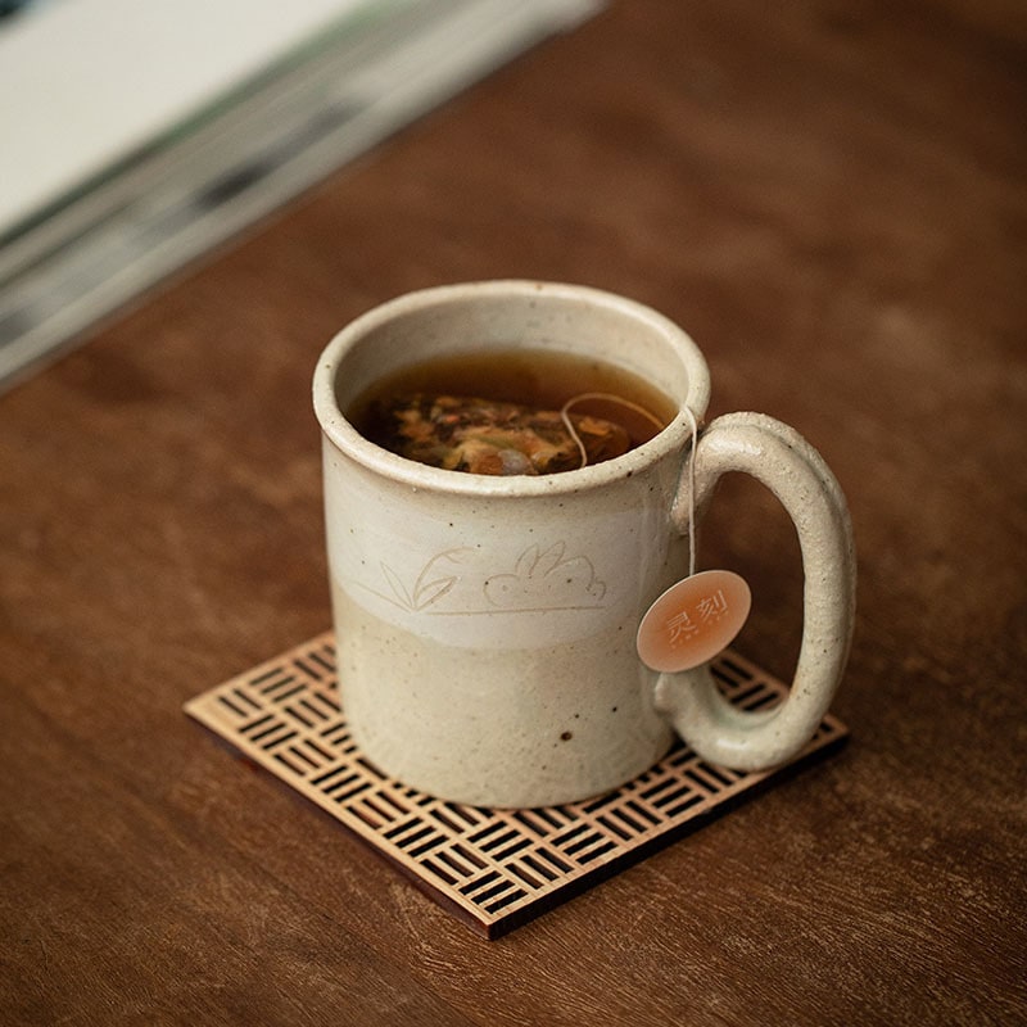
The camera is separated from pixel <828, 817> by 55.9 cm.
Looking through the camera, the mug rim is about 50.2 cm away.
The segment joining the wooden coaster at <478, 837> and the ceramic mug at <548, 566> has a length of 7.1 cm.
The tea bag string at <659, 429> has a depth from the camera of 55.0 cm.
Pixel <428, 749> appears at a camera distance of 54.9 cm.
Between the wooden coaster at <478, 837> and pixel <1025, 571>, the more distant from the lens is pixel <1025, 571>.
